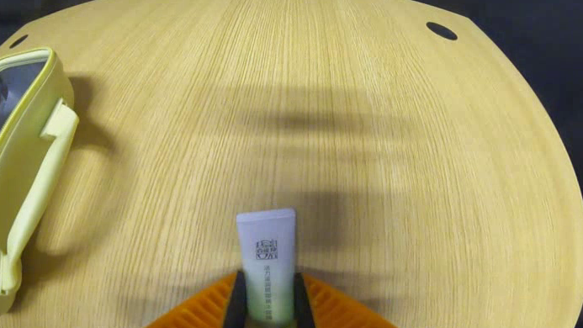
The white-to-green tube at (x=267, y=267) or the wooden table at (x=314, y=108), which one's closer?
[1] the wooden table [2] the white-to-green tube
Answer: 2
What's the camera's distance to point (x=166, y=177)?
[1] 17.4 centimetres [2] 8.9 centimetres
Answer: 1
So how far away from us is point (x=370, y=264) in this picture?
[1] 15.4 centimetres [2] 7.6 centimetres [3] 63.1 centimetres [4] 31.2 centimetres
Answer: 1
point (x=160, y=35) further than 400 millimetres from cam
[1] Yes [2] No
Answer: 2
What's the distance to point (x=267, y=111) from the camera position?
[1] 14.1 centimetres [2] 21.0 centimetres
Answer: 2
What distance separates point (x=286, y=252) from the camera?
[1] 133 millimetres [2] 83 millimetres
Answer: 1
